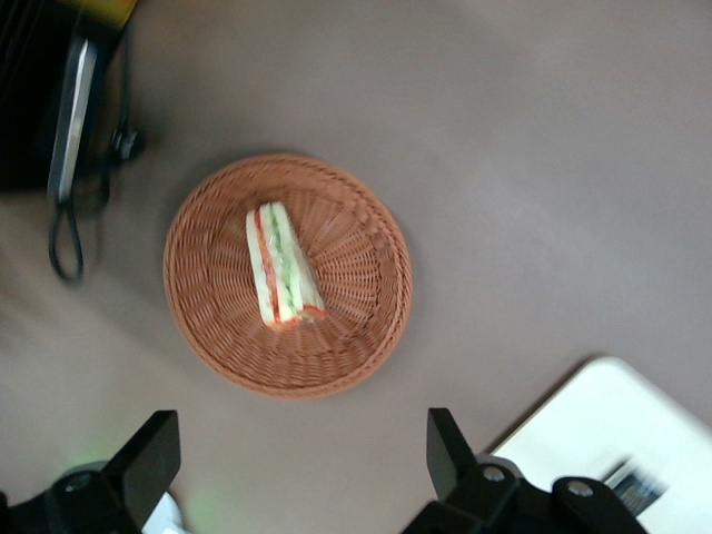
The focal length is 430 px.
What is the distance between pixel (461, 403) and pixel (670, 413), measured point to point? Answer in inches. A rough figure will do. Best guess: 11 inches.
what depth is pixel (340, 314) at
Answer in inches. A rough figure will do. 22 inches.
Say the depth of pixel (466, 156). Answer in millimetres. 504 millimetres from the camera.
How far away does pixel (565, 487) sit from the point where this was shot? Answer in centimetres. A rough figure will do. Maybe 10 centimetres.
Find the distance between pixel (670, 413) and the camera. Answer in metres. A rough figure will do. 0.56 metres or so.
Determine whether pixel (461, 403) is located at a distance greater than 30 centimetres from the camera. yes
